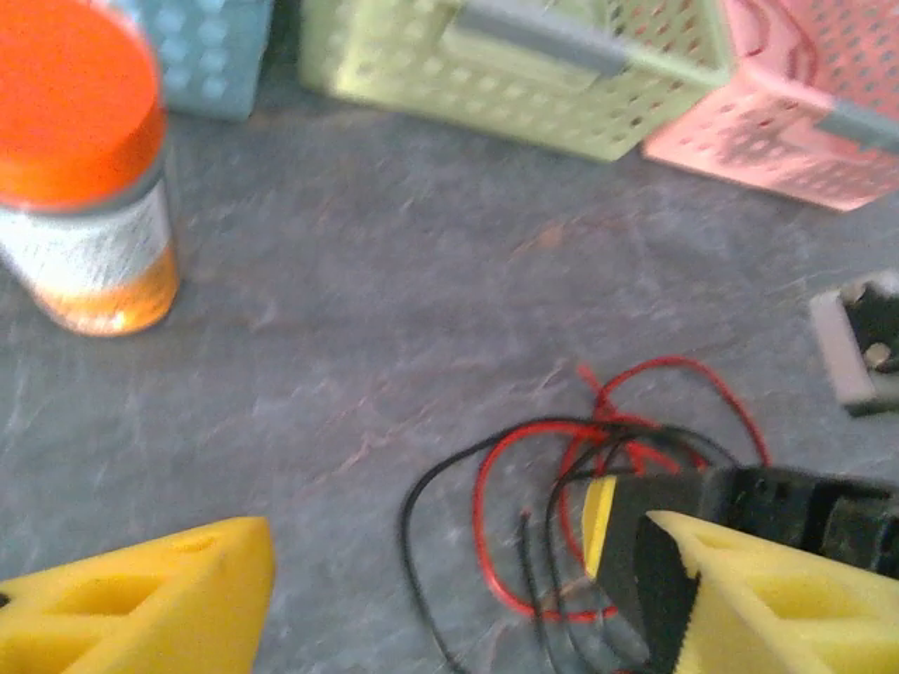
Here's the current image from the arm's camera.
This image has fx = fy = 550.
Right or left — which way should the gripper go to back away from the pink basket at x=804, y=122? left
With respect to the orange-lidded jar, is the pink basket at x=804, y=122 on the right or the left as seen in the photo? right
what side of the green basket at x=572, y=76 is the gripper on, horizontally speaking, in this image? left
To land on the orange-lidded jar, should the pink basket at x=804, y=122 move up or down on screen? down
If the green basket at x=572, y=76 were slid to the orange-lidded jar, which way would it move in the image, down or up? down
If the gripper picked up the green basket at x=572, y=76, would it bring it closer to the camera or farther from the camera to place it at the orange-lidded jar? closer
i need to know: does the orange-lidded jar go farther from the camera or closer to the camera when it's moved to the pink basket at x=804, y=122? farther
